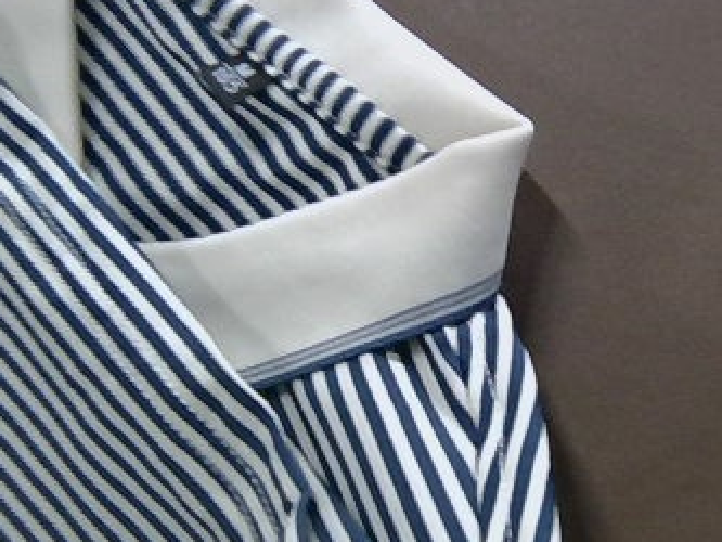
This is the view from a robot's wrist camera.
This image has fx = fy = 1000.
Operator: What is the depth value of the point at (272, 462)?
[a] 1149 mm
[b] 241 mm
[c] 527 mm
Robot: [b]
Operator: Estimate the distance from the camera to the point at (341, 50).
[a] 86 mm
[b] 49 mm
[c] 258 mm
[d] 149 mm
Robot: [c]
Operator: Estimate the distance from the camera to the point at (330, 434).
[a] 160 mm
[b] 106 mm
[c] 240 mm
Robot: [c]
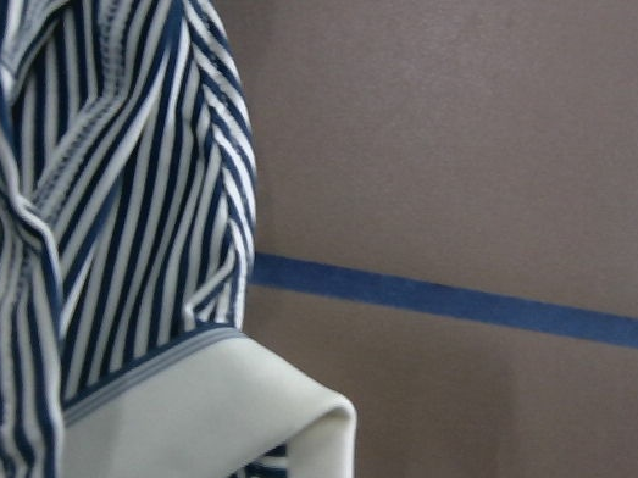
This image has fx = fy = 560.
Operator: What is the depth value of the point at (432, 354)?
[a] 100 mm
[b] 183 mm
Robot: [b]
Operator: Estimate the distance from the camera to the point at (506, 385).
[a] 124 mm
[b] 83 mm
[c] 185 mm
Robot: [c]
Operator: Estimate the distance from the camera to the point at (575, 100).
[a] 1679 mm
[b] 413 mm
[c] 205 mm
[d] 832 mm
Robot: [c]
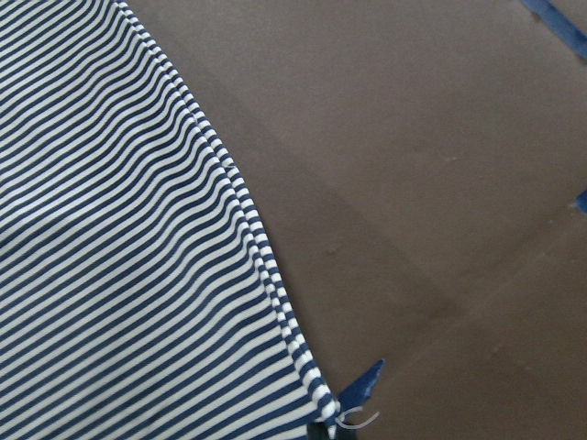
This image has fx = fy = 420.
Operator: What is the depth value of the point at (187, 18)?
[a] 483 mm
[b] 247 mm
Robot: [b]
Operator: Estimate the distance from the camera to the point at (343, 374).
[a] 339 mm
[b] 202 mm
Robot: [b]
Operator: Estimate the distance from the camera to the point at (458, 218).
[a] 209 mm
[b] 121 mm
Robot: [a]
